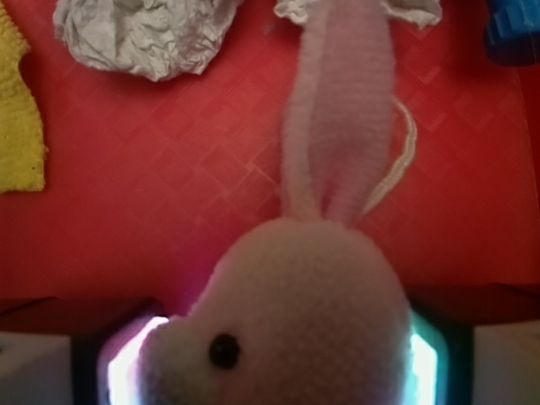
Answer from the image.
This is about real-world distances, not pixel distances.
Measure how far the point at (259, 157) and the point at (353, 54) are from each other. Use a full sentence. In the real scene, the point at (259, 157) and the point at (353, 54) are separated by 2.8 centimetres, point to point.
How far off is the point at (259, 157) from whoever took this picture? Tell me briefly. The depth of the point at (259, 157) is 7.0 centimetres.
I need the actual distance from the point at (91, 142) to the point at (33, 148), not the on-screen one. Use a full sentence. A straight line from the point at (91, 142) to the point at (33, 148) would be 1.4 centimetres long.
